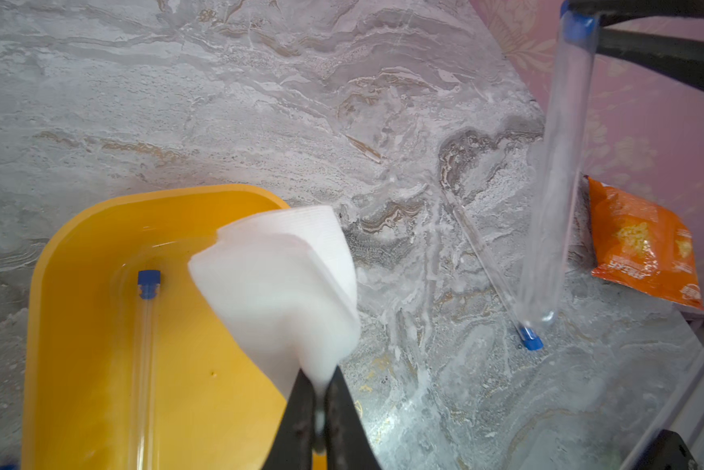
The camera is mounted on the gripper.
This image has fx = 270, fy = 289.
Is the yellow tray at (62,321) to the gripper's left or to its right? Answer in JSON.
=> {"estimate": "left"}
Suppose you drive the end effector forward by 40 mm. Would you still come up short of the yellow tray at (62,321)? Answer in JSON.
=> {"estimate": true}
